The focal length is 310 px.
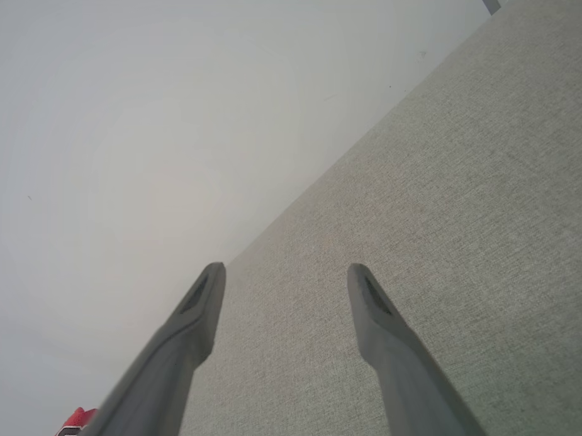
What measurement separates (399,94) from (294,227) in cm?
31.0

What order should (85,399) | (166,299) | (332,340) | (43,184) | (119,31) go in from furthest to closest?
(85,399) → (166,299) → (43,184) → (119,31) → (332,340)

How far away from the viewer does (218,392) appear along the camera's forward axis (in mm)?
285

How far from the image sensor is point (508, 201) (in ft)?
0.573

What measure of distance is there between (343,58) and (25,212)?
2.227 feet

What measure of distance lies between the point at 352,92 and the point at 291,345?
0.409 m

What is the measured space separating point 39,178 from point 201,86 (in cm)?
37.2

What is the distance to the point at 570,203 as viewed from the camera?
0.150 metres

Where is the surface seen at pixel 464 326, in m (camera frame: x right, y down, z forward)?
(0.086, 0.054, 0.156)

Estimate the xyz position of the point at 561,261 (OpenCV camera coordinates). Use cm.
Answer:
(12.2, 1.9, 14.0)

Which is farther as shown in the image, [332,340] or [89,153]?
[89,153]

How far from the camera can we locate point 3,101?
0.491m

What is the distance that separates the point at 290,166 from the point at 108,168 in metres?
0.337

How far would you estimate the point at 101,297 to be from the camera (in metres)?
0.751

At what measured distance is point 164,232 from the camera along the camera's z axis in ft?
2.121

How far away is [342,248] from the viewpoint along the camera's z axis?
260 millimetres

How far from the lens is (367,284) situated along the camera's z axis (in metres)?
0.098

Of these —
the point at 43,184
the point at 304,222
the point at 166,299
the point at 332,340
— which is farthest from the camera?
the point at 166,299

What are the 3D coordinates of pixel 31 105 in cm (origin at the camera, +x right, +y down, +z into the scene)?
(-43.8, -18.9, 49.7)

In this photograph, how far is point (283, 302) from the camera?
11.15 inches

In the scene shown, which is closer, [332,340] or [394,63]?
[332,340]

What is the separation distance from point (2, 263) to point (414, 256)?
89.6cm

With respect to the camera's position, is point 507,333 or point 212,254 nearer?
point 507,333
